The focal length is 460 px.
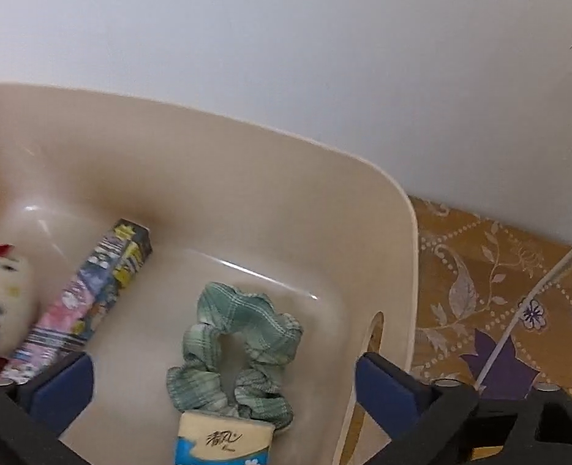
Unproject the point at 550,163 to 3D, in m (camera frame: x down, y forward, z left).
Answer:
(-0.057, 0.325, -0.217)

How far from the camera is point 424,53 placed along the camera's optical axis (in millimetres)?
332

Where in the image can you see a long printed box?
(90, 307)

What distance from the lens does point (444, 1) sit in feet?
0.958

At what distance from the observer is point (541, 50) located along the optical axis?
0.270 metres

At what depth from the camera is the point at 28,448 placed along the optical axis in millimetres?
60

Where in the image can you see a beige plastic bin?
(412, 252)

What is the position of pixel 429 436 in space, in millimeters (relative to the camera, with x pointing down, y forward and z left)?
(35, 72, -26)

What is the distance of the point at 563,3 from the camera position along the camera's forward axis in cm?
23.7

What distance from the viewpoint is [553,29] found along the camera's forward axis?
254mm

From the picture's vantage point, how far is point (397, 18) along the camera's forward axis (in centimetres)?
32.0

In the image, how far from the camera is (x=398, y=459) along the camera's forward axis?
2.57 inches

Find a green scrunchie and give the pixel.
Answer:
[237,350]
